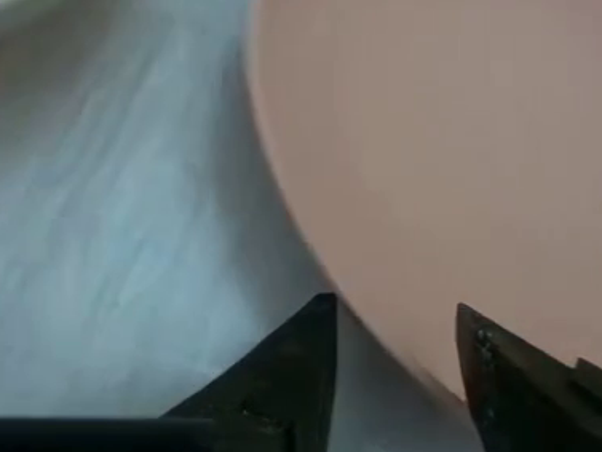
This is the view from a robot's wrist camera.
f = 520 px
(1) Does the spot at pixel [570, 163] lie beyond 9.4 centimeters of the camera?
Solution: yes
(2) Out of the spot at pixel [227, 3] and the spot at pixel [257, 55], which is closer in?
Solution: spot at pixel [257, 55]
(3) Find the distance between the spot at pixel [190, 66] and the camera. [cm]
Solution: 13.8
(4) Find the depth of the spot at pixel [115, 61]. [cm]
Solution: 13.2
